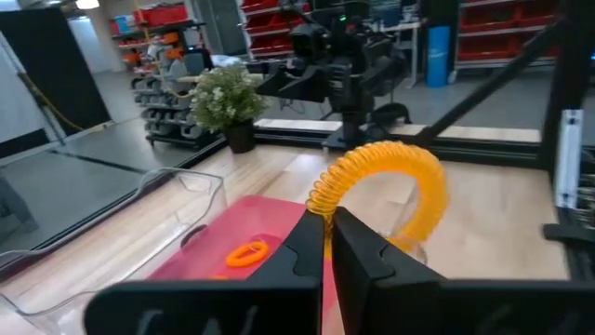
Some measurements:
Measured from the camera, the spot at x=230, y=48 is 546.3 cm away.
The range from the camera to the orange coil seen at x=323, y=202 is 10.0 cm.
From the viewpoint of this photo, the spot at x=547, y=248 is 37.9 cm away.
